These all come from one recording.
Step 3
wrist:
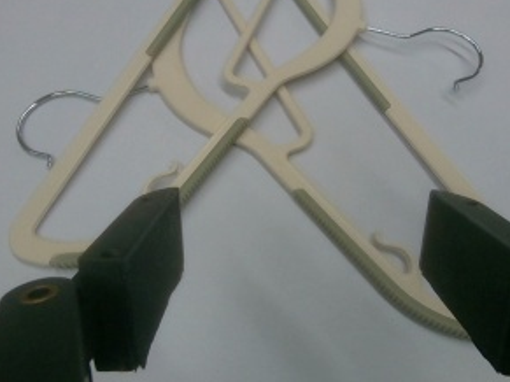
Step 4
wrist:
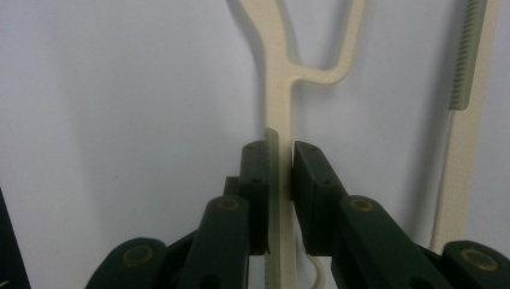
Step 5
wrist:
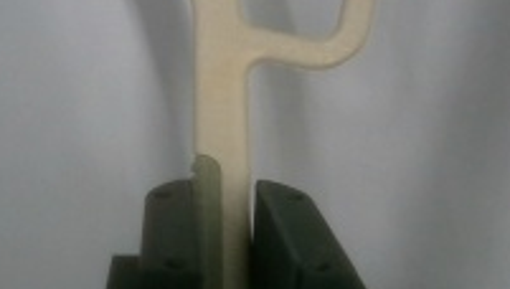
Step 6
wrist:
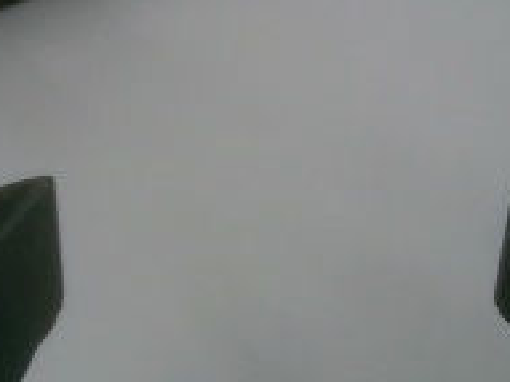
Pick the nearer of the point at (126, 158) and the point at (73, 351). The point at (73, 351) is nearer the lens.
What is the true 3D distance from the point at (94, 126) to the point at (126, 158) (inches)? Estimated: 1.3in.
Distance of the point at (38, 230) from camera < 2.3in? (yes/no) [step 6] no
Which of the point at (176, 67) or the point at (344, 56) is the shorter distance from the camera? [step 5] The nearer one is the point at (344, 56).
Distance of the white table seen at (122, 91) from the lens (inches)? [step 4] Estimated at 4.9in.
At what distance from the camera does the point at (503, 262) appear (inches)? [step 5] It's about 6.2in away.
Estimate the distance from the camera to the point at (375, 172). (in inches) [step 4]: 4.8in, roughly.
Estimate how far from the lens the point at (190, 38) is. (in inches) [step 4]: It's 4.9in away.
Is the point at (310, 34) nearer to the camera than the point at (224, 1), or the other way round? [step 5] Going with the point at (224, 1).
